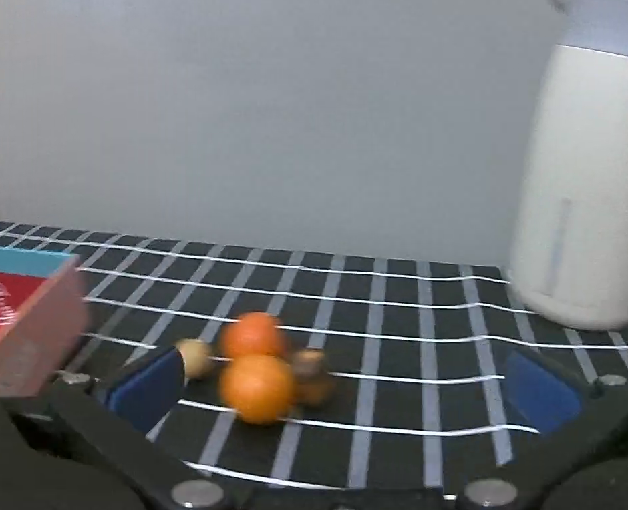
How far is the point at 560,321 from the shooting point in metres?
0.340

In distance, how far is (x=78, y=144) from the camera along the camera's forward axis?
1.731ft

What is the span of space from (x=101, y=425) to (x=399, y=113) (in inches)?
16.22

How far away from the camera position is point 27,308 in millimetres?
265

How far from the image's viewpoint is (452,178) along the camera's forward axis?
0.447 meters

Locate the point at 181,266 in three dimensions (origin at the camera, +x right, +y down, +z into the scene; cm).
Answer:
(-12.1, 1.1, 44.5)

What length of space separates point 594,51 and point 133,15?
1.434 feet

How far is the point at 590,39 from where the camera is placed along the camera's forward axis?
0.279 meters

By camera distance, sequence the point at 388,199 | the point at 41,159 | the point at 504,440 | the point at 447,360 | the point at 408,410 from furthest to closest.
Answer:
1. the point at 41,159
2. the point at 388,199
3. the point at 447,360
4. the point at 408,410
5. the point at 504,440

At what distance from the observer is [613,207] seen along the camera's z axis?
0.295m

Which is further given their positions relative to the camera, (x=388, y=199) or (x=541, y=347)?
(x=388, y=199)

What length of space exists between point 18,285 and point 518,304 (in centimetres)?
40.0

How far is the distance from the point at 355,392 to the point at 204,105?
0.326m

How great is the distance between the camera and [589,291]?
320 millimetres

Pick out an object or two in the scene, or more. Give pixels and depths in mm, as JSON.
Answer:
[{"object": "plain pale grey wall", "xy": [290, 47], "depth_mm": 437}, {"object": "black cloth", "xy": [424, 314], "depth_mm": 374}]

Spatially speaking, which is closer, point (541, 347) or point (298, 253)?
point (541, 347)

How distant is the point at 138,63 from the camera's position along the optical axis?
475mm

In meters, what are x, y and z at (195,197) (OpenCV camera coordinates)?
(-0.126, -0.060, 0.516)
